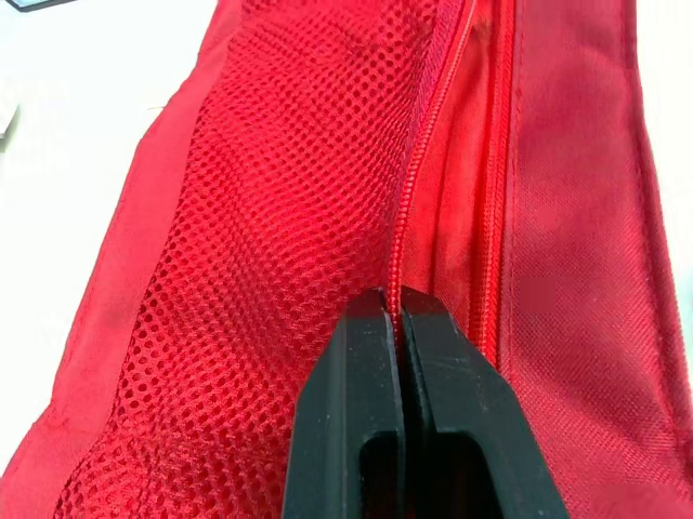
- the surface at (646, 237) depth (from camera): 10 centimeters
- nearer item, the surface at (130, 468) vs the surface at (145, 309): the surface at (130, 468)
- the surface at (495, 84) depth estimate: 13 centimeters
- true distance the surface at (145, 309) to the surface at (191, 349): 2 centimeters
